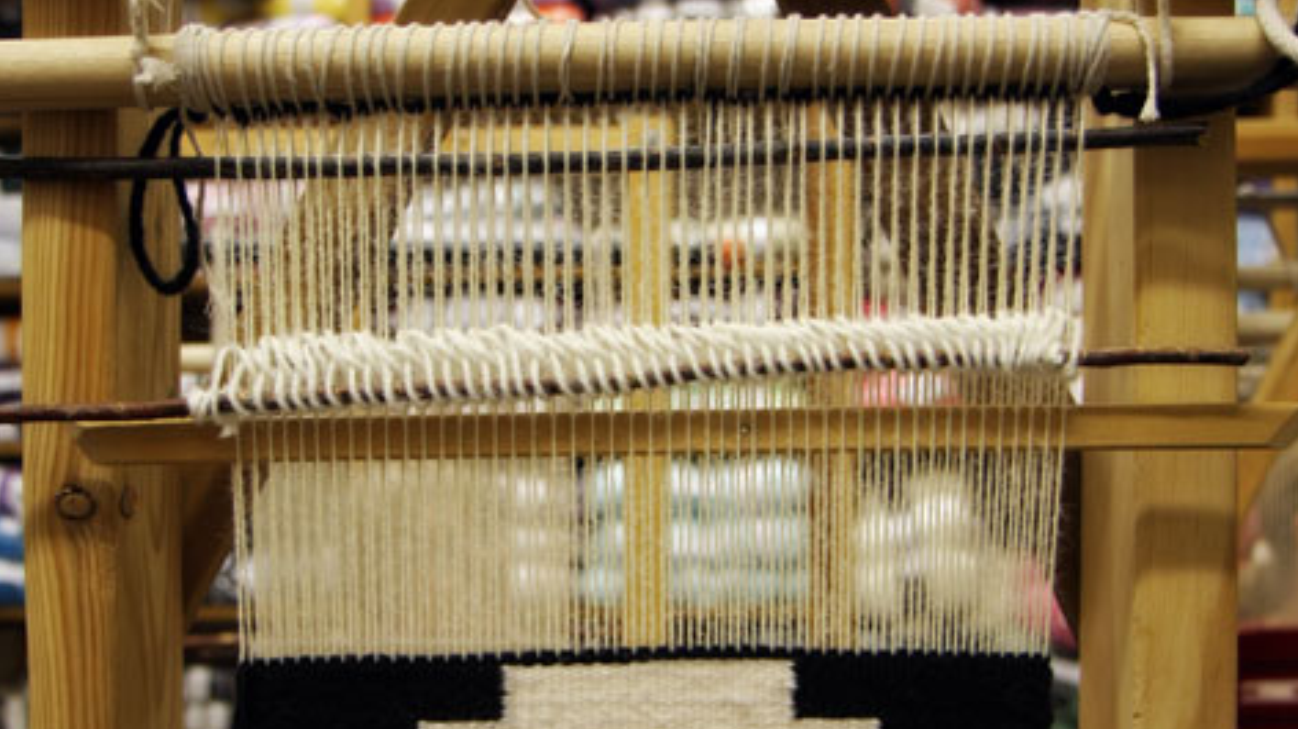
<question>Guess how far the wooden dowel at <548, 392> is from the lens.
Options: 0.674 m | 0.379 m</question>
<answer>0.674 m</answer>
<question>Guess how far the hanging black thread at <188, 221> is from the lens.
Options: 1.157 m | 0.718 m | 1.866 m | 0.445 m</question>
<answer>0.718 m</answer>
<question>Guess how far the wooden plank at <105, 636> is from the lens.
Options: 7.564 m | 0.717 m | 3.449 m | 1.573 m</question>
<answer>0.717 m</answer>
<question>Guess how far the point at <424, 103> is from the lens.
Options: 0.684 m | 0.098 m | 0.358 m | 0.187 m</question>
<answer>0.684 m</answer>
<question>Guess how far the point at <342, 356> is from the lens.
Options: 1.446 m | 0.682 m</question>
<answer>0.682 m</answer>
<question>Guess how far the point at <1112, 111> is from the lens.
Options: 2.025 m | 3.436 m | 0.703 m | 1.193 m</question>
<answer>0.703 m</answer>
